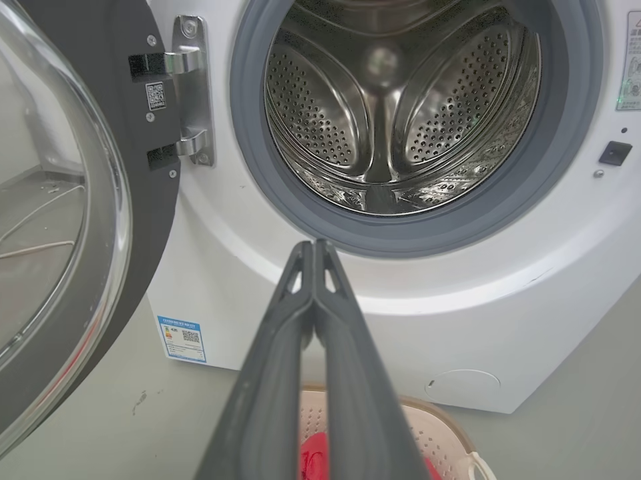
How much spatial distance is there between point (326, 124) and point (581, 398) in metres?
0.750

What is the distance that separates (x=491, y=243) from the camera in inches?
15.33

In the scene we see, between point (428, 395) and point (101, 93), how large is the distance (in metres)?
0.598

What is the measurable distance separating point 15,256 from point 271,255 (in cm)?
25.6

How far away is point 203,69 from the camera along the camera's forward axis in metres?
0.303

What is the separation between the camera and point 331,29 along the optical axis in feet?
1.945

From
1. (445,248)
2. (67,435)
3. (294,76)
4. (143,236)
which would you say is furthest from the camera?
(294,76)

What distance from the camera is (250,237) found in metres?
0.421

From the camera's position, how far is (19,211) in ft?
0.712

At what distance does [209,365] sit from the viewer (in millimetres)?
583

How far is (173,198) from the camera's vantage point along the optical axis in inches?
12.61

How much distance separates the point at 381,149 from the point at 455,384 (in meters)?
0.485

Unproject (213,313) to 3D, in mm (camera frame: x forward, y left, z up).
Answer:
(491, 159, -109)

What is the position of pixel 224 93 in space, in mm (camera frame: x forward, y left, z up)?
(321, 95, 145)

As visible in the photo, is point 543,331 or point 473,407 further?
point 473,407

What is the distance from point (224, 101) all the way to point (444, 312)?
364 mm

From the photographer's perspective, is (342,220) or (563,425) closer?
(342,220)

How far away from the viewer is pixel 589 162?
0.319 meters

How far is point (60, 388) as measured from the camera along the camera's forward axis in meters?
0.199

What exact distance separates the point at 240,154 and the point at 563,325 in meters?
0.459

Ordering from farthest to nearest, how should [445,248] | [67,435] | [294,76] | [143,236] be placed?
[294,76]
[67,435]
[445,248]
[143,236]

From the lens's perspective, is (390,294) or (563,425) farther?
(563,425)

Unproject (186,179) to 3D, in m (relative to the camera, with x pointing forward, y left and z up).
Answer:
(0.372, 0.152, 0.068)
